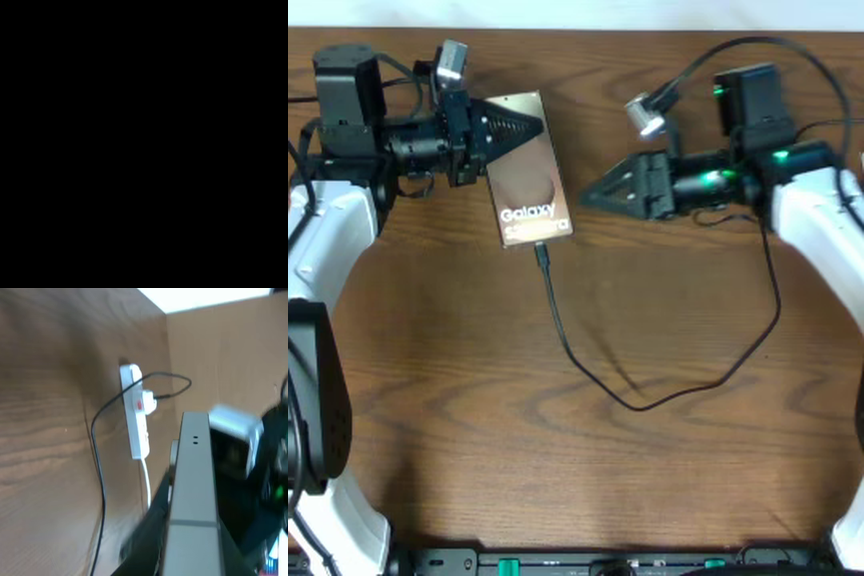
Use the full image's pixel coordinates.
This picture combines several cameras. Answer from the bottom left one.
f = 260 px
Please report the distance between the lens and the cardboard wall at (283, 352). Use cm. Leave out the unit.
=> 77.8
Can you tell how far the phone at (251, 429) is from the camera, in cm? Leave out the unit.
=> 16.9
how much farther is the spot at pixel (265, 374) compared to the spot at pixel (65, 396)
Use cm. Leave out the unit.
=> 42.1
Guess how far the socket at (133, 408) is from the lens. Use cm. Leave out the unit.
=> 55.9
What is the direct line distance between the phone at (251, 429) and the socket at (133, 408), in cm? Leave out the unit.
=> 40.4
